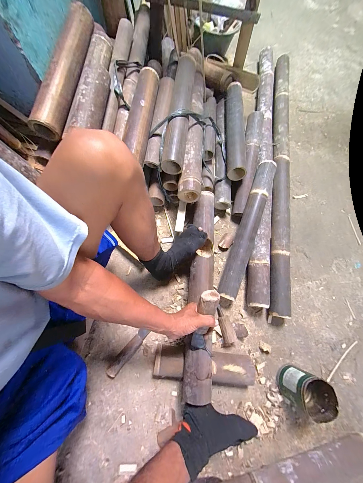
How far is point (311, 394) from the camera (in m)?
0.469
